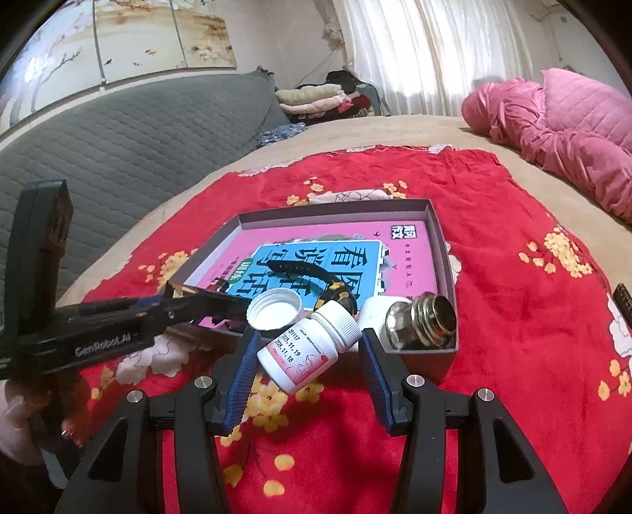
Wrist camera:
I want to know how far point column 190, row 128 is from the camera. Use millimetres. 870mm
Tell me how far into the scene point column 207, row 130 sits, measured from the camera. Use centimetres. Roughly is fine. 96cm
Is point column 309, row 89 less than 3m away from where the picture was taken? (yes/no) yes
